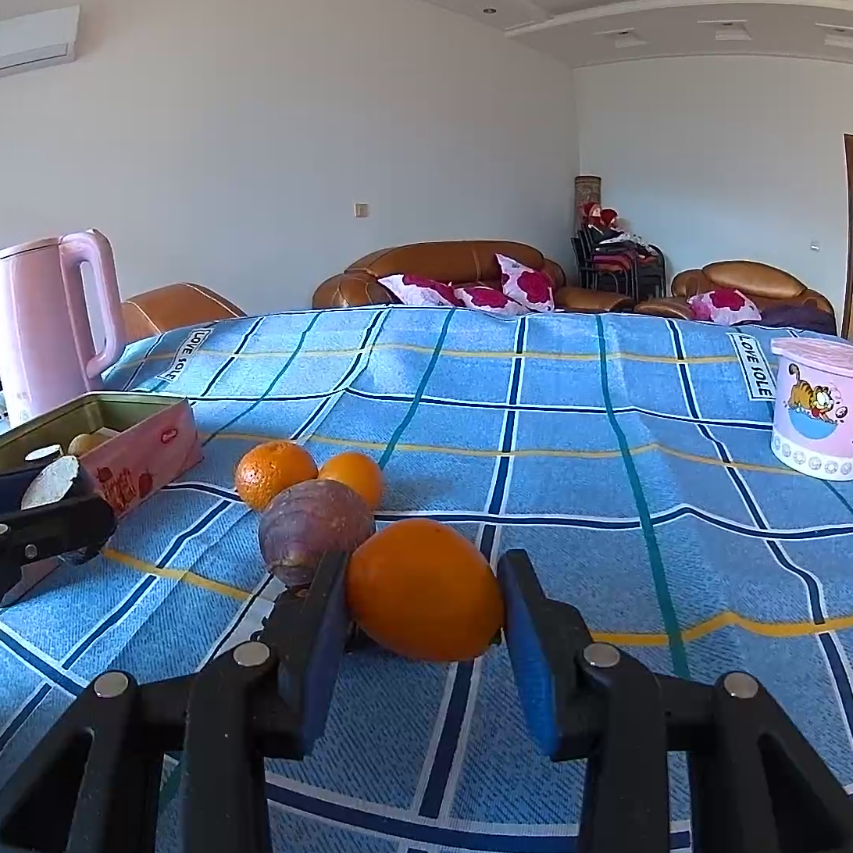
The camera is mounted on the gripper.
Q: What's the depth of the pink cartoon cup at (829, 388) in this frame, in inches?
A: 8.9
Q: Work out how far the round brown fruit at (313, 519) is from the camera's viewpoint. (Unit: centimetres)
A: 18.0
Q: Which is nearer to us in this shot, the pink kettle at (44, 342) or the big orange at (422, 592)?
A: big orange
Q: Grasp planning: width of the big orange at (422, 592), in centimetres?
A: 3.8
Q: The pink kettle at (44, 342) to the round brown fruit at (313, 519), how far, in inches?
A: 18.3
